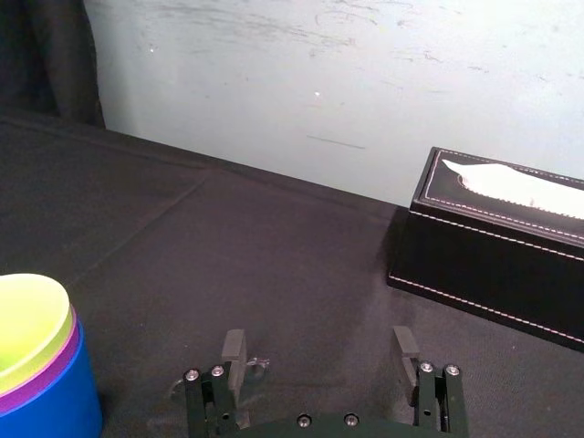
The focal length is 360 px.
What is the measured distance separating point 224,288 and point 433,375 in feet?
0.707

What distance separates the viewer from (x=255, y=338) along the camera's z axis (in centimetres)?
28.5

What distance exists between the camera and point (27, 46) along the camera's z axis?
68.9cm

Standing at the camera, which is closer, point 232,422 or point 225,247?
point 232,422

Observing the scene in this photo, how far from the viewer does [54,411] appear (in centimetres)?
16.6

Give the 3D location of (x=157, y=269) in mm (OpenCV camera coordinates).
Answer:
(-131, 43, 340)

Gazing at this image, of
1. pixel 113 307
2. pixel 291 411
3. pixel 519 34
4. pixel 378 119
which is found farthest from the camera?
pixel 378 119

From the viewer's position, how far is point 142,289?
31.8 centimetres

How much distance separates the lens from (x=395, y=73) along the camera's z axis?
2.049 ft

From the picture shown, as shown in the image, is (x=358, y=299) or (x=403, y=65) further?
(x=403, y=65)

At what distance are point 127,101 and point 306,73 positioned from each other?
50.3 cm

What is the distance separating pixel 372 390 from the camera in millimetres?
256

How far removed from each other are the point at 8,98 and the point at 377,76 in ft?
2.353

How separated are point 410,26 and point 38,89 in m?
0.736

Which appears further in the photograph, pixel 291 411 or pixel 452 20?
pixel 452 20

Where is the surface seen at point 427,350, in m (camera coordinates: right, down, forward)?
(0.105, 0.101, 0.286)

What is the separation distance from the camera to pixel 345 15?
611 mm

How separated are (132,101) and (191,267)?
73.3 centimetres

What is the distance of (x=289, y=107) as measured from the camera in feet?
2.427

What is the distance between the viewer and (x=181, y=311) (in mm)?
302

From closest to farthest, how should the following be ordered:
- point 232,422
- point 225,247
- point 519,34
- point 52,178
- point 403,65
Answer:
point 232,422 → point 225,247 → point 52,178 → point 519,34 → point 403,65

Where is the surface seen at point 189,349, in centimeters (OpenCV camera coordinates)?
(-8.1, 9.5, 27.3)

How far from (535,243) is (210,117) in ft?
2.402
